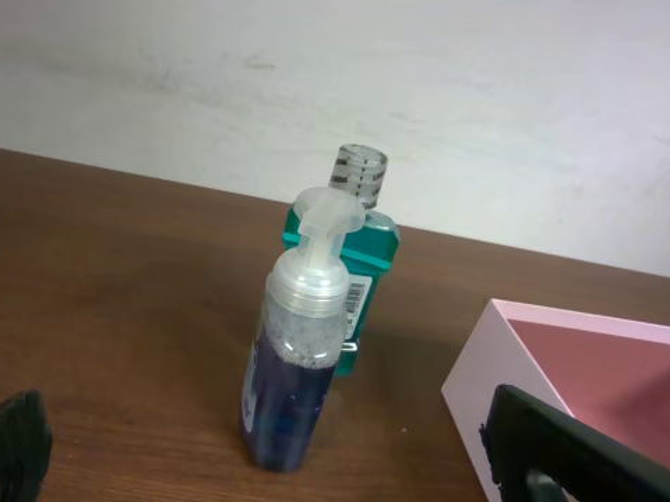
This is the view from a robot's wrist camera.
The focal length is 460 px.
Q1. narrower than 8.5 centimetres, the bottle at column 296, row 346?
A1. Yep.

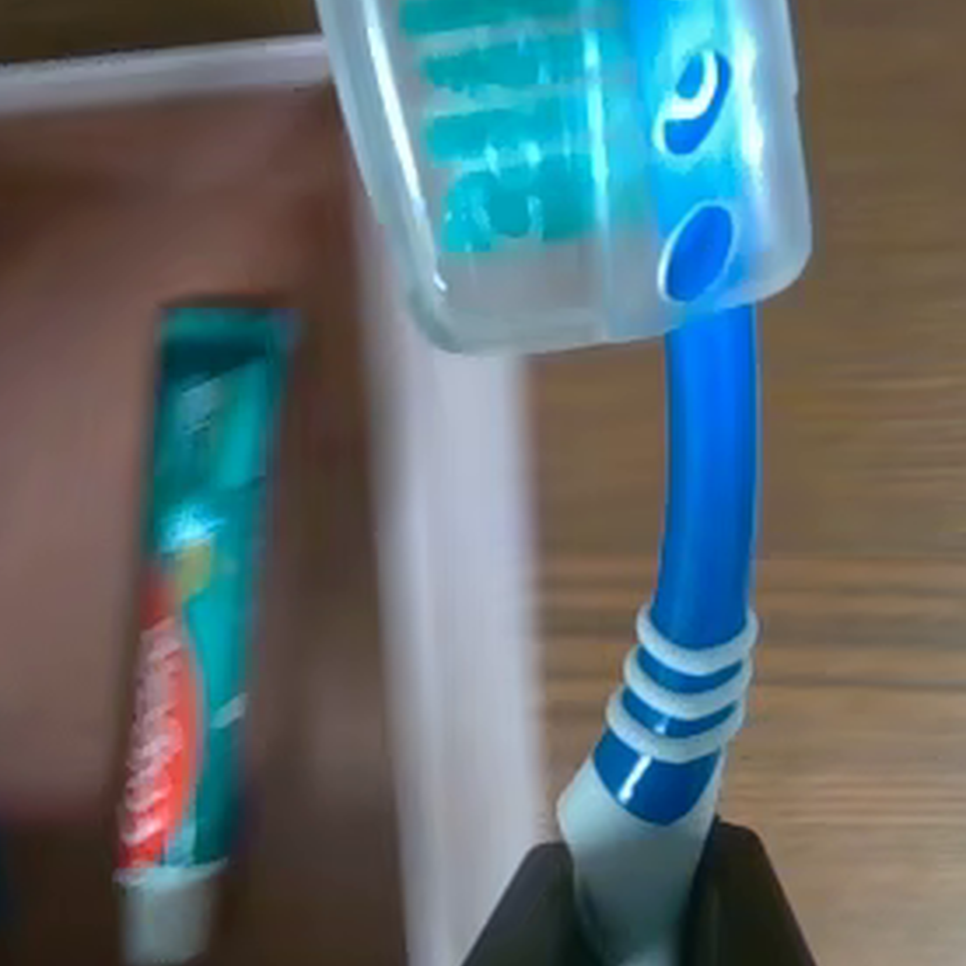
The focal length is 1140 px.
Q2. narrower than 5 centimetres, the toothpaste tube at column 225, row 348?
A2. Yep.

